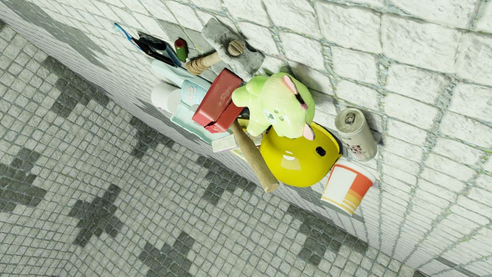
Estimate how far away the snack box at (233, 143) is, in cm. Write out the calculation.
Edges: (211, 145), (262, 136)
True size ≈ 15.3 cm
Apparent size = √((262 - 211)² + (145 - 136)²) = 52 px
Focal length ≈ 350 px
Depth = focal length · true size / apparent size = 350 · 15.3 / 52 = 103.0 cm
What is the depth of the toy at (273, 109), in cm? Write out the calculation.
Edges: (232, 101), (314, 101)
True size ≈ 16.0 cm
Apparent size = 314 - 232 = 82 px
Depth = focal length · true size / apparent size = 350 · 16.0 / 82 = 68.3 cm
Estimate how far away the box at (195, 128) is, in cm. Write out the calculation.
Edges: (177, 106), (227, 135)
True size ≈ 18.4 cm
Apparent size = √((227 - 177)² + (135 - 106)²) = 58 px
Depth = focal length · true size / apparent size = 350 · 18.4 / 58 = 111.0 cm
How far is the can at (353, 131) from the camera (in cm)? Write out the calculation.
Edges: (345, 108), (367, 161)
True size ≈ 11.0 cm
Apparent size = √((367 - 345)² + (161 - 108)²) = 57 px
Depth = focal length · true size / apparent size = 350 · 11.0 / 57 = 67.5 cm
